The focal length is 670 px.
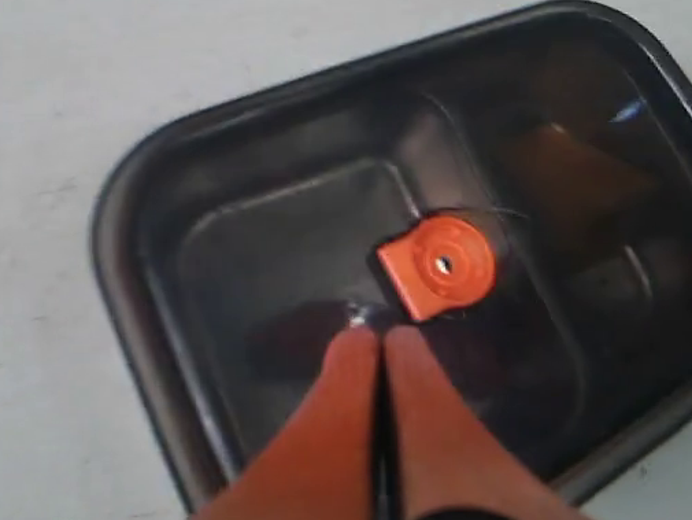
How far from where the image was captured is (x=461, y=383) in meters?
0.25

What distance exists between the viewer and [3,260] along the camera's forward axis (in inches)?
9.82

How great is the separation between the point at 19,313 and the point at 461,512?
218 millimetres

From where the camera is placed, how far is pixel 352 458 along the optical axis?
0.08 m

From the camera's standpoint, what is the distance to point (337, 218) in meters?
0.28

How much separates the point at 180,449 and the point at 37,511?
0.08m

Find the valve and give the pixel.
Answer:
(440, 265)

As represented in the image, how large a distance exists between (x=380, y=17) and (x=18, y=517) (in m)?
0.25

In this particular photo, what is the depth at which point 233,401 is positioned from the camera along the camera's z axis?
0.827 feet

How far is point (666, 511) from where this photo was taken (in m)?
0.28

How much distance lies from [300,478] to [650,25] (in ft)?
1.17

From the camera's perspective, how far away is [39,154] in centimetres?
26.2

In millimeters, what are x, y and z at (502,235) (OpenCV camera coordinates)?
(58, -9, 250)

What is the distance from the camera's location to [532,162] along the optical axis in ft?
0.95

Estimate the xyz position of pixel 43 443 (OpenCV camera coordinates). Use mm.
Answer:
(-100, 60, 236)

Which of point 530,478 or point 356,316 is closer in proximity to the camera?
point 530,478

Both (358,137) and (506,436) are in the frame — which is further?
(358,137)
